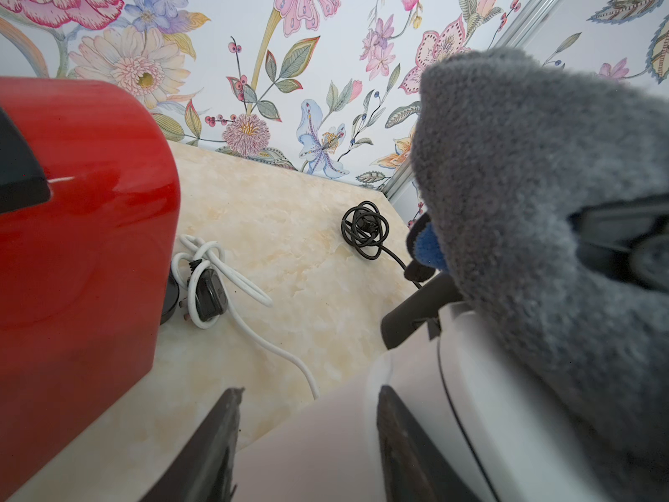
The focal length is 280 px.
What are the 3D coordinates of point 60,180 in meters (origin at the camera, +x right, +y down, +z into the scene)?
(-0.095, -0.023, 0.089)

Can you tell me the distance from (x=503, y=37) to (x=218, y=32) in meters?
0.611

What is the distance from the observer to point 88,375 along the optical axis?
15.5 centimetres

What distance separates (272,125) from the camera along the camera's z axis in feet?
1.756

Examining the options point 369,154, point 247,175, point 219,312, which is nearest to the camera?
point 219,312

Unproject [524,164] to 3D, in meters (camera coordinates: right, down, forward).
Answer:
(0.043, -0.019, 0.067)

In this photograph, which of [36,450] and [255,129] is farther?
[255,129]

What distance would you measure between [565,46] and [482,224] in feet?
2.517

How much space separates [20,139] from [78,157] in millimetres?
16

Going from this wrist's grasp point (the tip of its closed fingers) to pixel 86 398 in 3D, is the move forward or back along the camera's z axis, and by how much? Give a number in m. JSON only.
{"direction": "forward", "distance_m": 0.069}

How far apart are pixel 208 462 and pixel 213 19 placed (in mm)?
486

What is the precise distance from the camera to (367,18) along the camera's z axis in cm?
47.5

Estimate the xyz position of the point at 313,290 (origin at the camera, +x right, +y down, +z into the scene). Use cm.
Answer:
(-3.2, 5.2, 40.2)

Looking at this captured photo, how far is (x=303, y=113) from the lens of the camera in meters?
0.548

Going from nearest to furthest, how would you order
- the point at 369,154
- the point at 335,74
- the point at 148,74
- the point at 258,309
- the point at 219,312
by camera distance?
the point at 219,312
the point at 258,309
the point at 148,74
the point at 335,74
the point at 369,154

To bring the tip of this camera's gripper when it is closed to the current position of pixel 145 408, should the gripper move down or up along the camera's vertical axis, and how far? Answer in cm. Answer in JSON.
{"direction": "down", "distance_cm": 6.7}

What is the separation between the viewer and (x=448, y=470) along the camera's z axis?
0.065 metres

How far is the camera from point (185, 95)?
0.424 meters

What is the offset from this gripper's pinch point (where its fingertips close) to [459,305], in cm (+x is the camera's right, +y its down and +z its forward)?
(5.2, -3.1, 0.8)

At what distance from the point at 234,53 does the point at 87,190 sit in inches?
16.40

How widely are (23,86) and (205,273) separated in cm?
19.7

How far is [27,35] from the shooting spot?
29.5 cm

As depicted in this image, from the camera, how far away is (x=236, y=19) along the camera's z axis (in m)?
0.385

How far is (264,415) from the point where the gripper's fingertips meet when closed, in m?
0.198

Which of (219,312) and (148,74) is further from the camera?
(148,74)

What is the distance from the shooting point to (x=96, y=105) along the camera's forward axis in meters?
0.107

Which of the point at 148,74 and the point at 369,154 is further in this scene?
the point at 369,154
